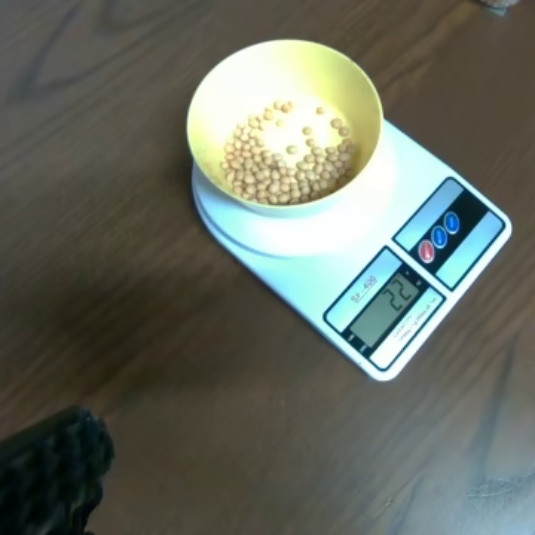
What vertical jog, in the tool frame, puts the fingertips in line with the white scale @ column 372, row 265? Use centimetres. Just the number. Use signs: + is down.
7.1
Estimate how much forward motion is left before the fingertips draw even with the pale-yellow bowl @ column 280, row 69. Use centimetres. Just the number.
28.0
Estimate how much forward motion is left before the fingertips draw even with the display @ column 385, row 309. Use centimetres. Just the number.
20.7
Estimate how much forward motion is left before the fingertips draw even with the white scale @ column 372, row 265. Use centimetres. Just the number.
22.6
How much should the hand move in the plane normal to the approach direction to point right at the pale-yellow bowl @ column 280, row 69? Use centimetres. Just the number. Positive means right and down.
[-4.1, -5.0]
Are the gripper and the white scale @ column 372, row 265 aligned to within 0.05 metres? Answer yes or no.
No
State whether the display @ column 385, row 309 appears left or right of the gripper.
right
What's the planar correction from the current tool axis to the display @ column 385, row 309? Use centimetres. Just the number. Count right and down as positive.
[3.0, 9.5]
